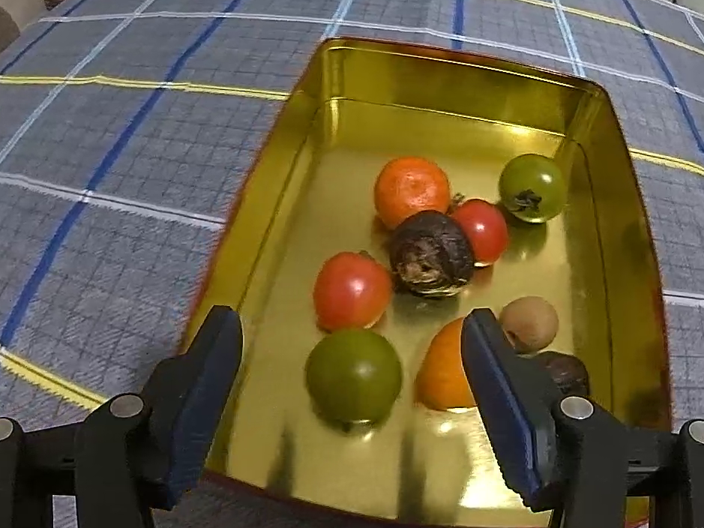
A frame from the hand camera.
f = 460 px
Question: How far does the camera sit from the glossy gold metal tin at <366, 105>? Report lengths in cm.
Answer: 29.2cm

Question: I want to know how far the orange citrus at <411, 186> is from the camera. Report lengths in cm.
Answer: 21.3cm

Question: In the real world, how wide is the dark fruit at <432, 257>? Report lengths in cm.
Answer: 3.4cm

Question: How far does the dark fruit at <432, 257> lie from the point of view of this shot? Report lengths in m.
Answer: 0.185m

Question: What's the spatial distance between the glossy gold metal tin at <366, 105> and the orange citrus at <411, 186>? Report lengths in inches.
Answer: 3.8in

